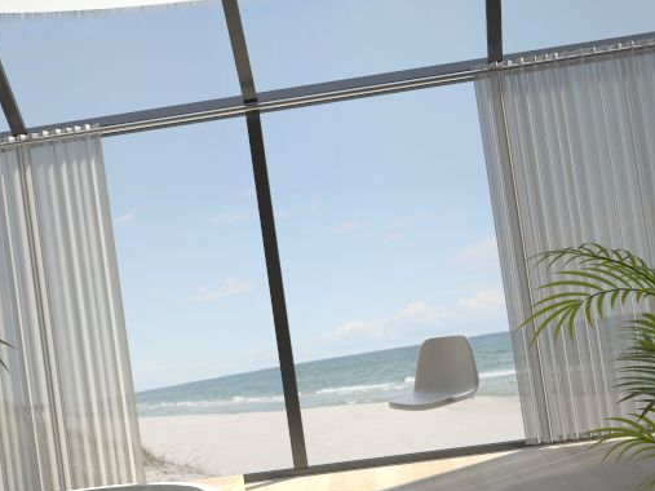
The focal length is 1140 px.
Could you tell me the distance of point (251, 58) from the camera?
55.0ft

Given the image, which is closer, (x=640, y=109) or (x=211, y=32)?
(x=640, y=109)

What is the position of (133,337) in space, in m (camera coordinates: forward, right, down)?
(16.18, -2.77, 1.32)

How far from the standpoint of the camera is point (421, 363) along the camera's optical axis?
19.9 feet

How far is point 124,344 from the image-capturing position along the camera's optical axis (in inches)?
248

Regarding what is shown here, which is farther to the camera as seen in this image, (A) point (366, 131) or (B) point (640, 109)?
(A) point (366, 131)

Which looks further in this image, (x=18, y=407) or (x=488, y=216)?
(x=488, y=216)

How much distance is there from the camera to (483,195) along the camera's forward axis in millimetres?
16491

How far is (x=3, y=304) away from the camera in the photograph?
632 centimetres

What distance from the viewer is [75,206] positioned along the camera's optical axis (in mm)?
6326

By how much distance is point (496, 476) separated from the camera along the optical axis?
553 centimetres

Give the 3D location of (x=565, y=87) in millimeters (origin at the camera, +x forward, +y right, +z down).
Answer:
(6286, 1285, -857)

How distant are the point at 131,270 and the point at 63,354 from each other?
10.0m

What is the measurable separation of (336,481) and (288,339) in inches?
33.5

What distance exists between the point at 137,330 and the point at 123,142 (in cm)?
271

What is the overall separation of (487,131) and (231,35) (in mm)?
1476

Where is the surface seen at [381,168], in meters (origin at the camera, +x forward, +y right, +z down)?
(16.69, 0.78, -1.12)

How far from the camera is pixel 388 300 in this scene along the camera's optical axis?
1661 cm

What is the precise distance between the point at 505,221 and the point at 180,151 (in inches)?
428

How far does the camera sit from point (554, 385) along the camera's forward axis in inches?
244

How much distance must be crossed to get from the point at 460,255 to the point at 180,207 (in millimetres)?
4100
